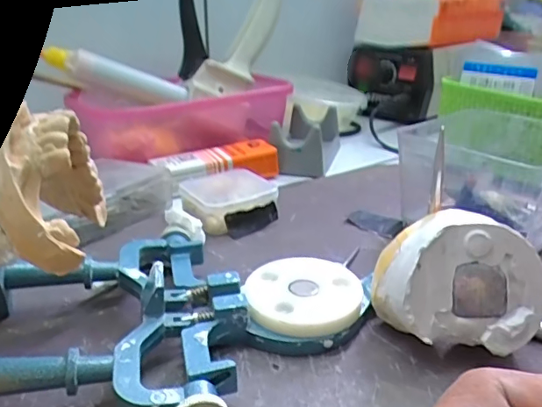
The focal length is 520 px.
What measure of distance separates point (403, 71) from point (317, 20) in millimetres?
114

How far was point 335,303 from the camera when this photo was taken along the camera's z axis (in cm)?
23.6

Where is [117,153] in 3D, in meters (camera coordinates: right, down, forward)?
(-0.122, -0.040, 0.409)

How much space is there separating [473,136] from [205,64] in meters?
0.233

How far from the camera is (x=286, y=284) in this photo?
24.9 cm

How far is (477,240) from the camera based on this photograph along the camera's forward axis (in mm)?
210

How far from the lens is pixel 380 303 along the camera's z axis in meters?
0.230

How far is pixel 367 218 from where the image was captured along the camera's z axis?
0.348 m

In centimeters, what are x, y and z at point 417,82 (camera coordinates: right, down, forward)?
(16.3, -13.4, 57.4)

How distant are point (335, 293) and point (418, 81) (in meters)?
0.397

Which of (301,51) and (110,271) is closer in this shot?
(110,271)

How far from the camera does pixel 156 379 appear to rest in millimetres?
212

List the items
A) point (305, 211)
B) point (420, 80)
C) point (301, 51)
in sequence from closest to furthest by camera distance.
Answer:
1. point (305, 211)
2. point (420, 80)
3. point (301, 51)

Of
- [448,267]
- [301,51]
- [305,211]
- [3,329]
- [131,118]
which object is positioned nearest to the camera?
[448,267]

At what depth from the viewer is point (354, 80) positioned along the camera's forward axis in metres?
0.630

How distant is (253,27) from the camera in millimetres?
471

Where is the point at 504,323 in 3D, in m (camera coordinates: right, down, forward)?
(0.095, 0.049, 0.210)

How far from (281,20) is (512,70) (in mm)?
312

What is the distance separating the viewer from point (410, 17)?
1.721 ft

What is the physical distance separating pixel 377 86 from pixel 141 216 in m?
0.353

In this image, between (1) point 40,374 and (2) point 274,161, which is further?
(2) point 274,161

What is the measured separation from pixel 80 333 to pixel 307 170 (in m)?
0.244

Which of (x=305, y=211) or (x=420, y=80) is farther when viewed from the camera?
(x=420, y=80)
